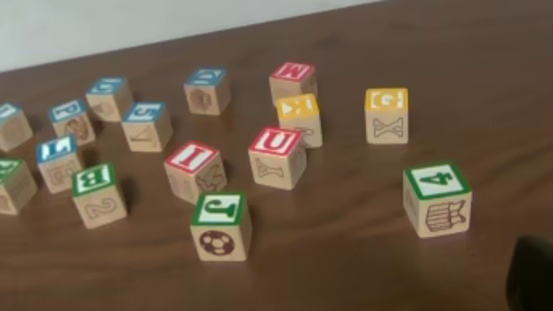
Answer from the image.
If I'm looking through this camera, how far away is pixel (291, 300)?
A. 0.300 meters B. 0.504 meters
A.
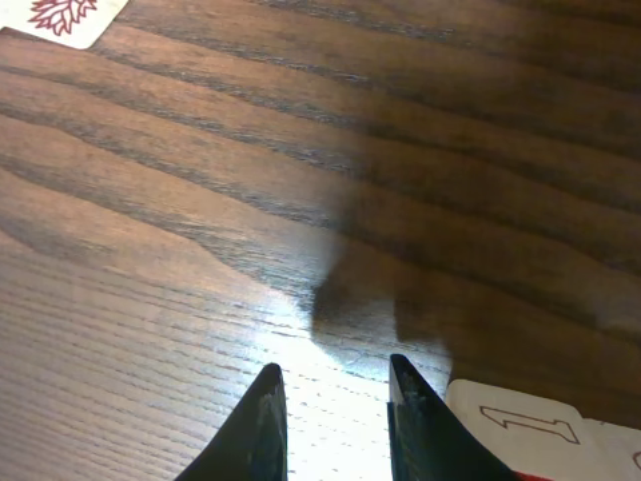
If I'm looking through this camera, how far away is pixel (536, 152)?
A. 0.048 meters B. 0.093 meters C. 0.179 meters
B.
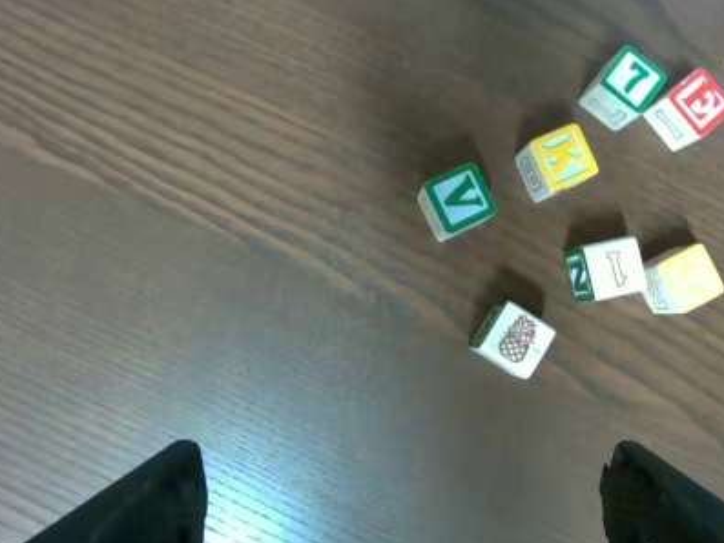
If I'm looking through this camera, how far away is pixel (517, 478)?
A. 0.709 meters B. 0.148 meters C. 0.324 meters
C.
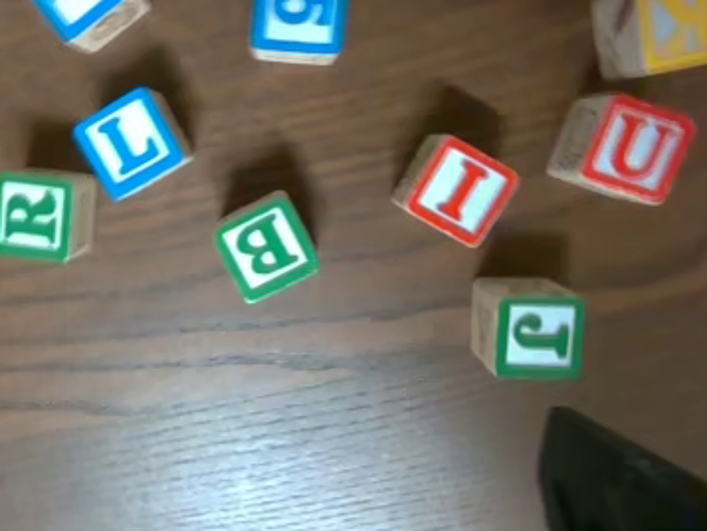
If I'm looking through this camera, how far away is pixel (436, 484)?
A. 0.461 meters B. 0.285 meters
B.
